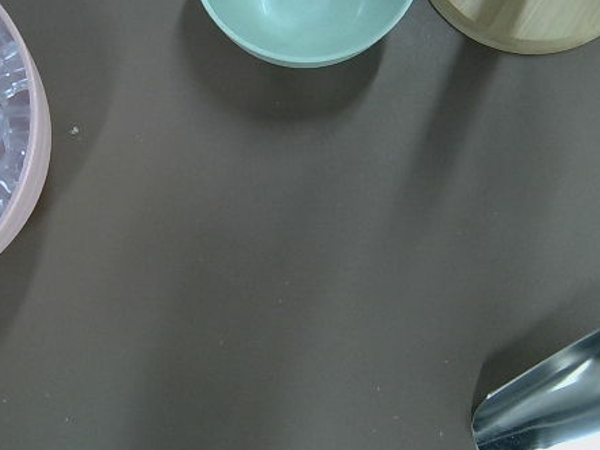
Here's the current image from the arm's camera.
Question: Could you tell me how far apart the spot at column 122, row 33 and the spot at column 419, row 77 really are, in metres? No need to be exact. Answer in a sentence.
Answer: Taking depth into account, the spot at column 122, row 33 and the spot at column 419, row 77 are 0.20 meters apart.

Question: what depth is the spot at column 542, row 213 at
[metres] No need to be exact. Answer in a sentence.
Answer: From the lens, the spot at column 542, row 213 is about 0.40 meters away.

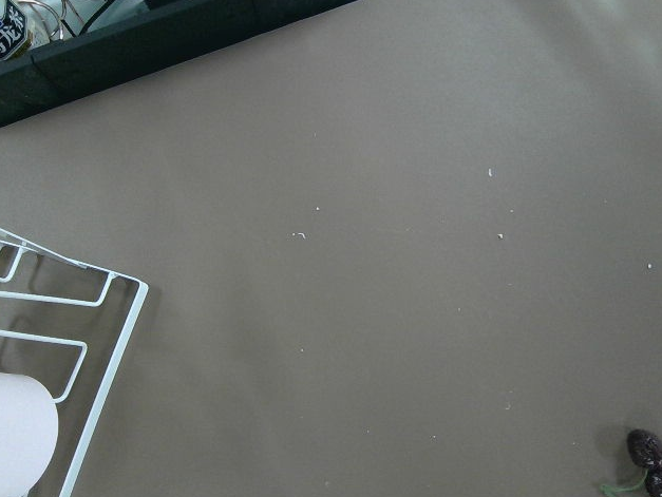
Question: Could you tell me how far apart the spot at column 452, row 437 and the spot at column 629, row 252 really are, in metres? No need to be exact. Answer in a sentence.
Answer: Taking depth into account, the spot at column 452, row 437 and the spot at column 629, row 252 are 0.20 meters apart.

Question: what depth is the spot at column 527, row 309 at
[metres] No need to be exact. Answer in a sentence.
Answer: From the lens, the spot at column 527, row 309 is about 0.38 meters away.

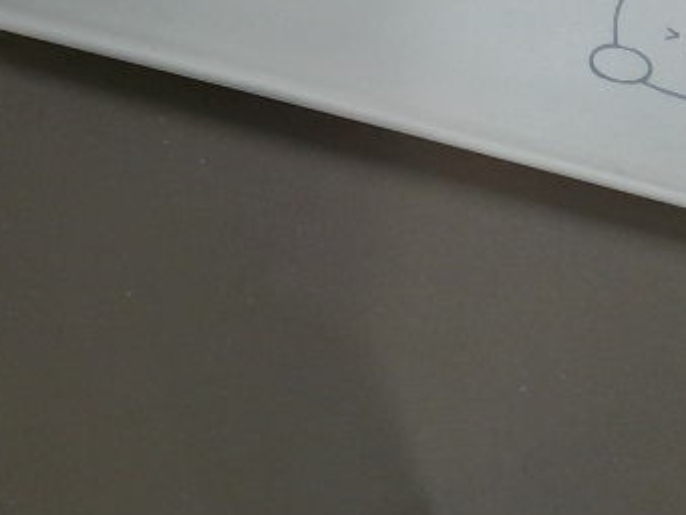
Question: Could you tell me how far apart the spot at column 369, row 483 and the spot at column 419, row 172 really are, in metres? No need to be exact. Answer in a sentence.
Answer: Taking depth into account, the spot at column 369, row 483 and the spot at column 419, row 172 are 0.09 meters apart.

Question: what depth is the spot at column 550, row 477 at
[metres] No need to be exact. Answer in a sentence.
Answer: From the lens, the spot at column 550, row 477 is about 0.27 meters away.

